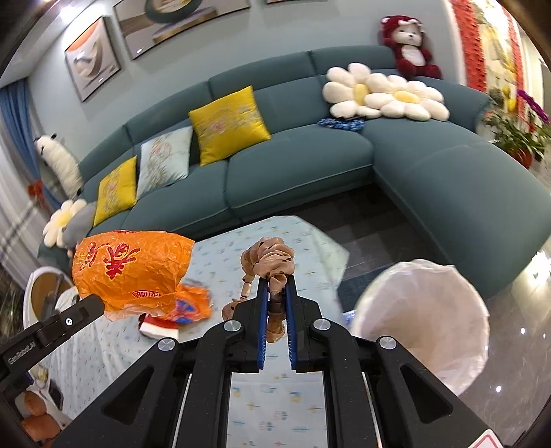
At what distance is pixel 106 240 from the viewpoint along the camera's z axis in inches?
5.57

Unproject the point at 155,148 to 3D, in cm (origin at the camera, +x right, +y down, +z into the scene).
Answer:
(-77.0, -52.8, 112.1)

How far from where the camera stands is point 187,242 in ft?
0.565

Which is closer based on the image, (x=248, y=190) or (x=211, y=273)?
(x=211, y=273)

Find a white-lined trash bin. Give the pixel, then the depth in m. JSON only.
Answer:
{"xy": [427, 321], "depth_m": 0.365}

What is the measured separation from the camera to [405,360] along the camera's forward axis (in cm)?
5.5

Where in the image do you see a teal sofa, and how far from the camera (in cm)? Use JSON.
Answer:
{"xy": [310, 172], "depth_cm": 88.2}

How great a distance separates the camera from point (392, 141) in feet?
2.555

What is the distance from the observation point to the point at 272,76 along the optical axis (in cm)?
114.9

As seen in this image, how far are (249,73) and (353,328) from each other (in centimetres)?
149.1

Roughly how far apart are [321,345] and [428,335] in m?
0.483

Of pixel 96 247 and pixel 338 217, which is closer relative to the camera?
pixel 96 247

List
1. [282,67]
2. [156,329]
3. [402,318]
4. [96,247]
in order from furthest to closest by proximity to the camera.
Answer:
[282,67] → [402,318] → [156,329] → [96,247]

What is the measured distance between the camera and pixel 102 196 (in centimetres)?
114.4

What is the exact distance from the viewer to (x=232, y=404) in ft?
0.853

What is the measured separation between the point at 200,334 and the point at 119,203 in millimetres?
1217

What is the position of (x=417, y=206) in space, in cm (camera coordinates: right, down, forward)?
(46.8, -8.5, 59.6)

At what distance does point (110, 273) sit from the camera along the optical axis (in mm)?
126

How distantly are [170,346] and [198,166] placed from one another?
1.256 m

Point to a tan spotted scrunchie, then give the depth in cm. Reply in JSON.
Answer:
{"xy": [272, 262], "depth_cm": 12.0}
